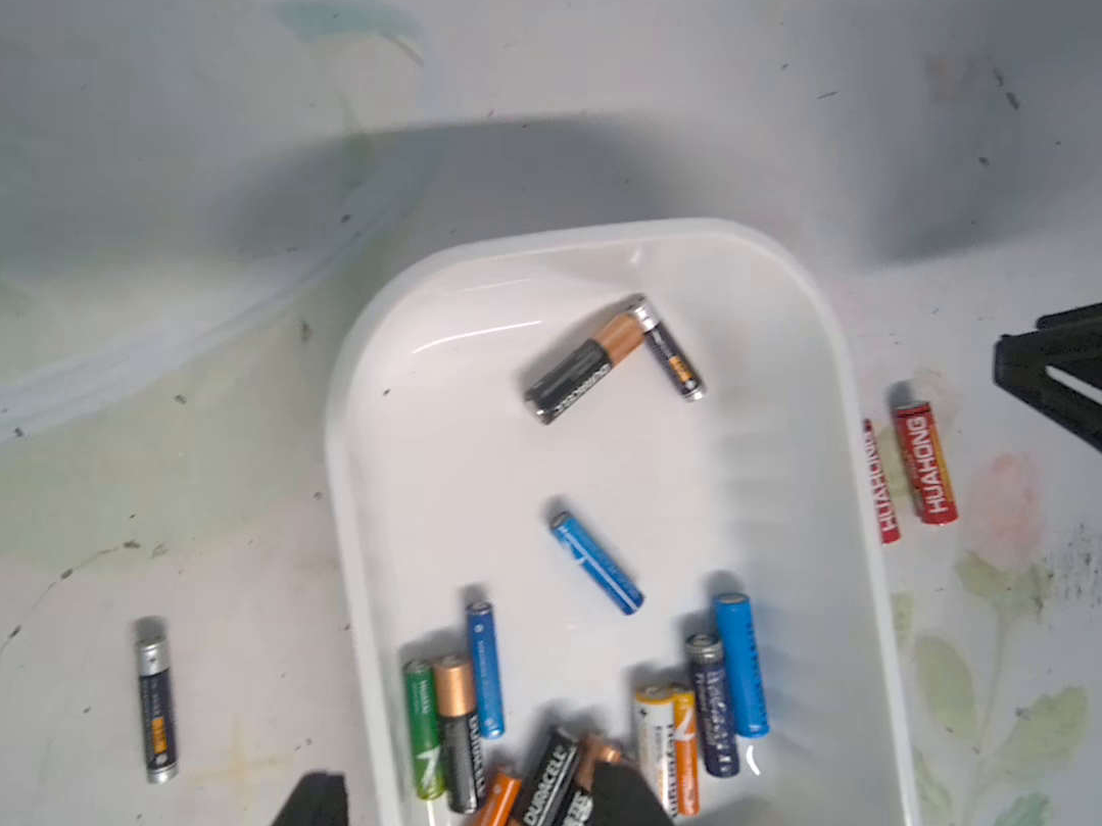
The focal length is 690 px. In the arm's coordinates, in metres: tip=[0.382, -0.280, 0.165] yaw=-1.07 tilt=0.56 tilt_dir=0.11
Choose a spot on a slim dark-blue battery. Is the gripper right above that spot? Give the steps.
Slim dark-blue battery: pixel (479, 611)
Spot straight below the gripper: (371, 553)
Gap right in the image ≈ 0.038 m
Gap up in the image ≈ -0.020 m
Image right, in the arm's axes = (cos(yaw), sin(yaw)) = (cos(-1.07), sin(-1.07)) = (0.480, -0.877)
Image up, in the arm's axes = (-sin(yaw), cos(yaw)) = (0.877, 0.480)
Move = gap right · image right + gap up · image up = 0.038 · (0.480, -0.877) + (-0.020) · (0.877, 0.480) = (0.001, -0.043) m
Goal = tip + move = (0.382, -0.280) + (0.001, -0.043) = (0.383, -0.323) m
Length of the move = √(0.001² + (-0.043)²) = 0.043 m
Lined up (within 0.02 m)? 0.043 ≥ 0.02, so no
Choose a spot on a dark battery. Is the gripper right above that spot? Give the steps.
Dark battery: pixel (465, 768)
Spot straight below the gripper: (371, 553)
Gap right in the image ≈ 0.032 m
Gap up in the image ≈ -0.069 m
Image right, in the arm's axes = (cos(yaw), sin(yaw)) = (cos(-1.07), sin(-1.07)) = (0.480, -0.877)
Image up, in the arm's axes = (-sin(yaw), cos(yaw)) = (0.877, 0.480)
Move = gap right · image right + gap up · image up = 0.032 · (0.480, -0.877) + (-0.069) · (0.877, 0.480) = (-0.045, -0.061) m
Goal = tip + move = (0.382, -0.280) + (-0.045, -0.061) = (0.337, -0.341) m
Length of the move = √((-0.045)² + (-0.061)²) = 0.076 m
Lined up (within 0.02 m)? 0.076 ≥ 0.02, so no
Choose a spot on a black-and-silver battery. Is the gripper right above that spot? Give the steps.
Black-and-silver battery: pixel (152, 644)
Spot straight below the gripper: (371, 553)
Gap right in the image ≈ -0.070 m
Gap up in the image ≈ -0.023 m
Image right, in the arm's axes = (cos(yaw), sin(yaw)) = (cos(-1.07), sin(-1.07)) = (0.480, -0.877)
Image up, in the arm's axes = (-sin(yaw), cos(yaw)) = (0.877, 0.480)
Move = gap right · image right + gap up · image up = -0.070 · (0.480, -0.877) + (-0.023) · (0.877, 0.480) = (-0.054, 0.050) m
Goal = tip + move = (0.382, -0.280) + (-0.054, 0.050) = (0.328, -0.230) m
Length of the move = √((-0.054)² + 0.050²) = 0.074 m
Lined up (within 0.02 m)? 0.074 ≥ 0.02, so no
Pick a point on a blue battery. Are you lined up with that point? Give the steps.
Blue battery: pixel (567, 530)
Spot straight below the gripper: (371, 553)
Gap right in the image ≈ 0.070 m
Gap up in the image ≈ 0.006 m
Image right, in the arm's axes = (cos(yaw), sin(yaw)) = (cos(-1.07), sin(-1.07)) = (0.480, -0.877)
Image up, in the arm's axes = (-sin(yaw), cos(yaw)) = (0.877, 0.480)
Move = gap right · image right + gap up · image up = 0.070 · (0.480, -0.877) + 0.006 · (0.877, 0.480) = (0.039, -0.059) m
Goal = tip + move = (0.382, -0.280) + (0.039, -0.059) = (0.421, -0.339) m
Length of the move = √(0.039² + (-0.059)²) = 0.071 m
Lined up (within 0.02 m)? 0.071 ≥ 0.02, so no
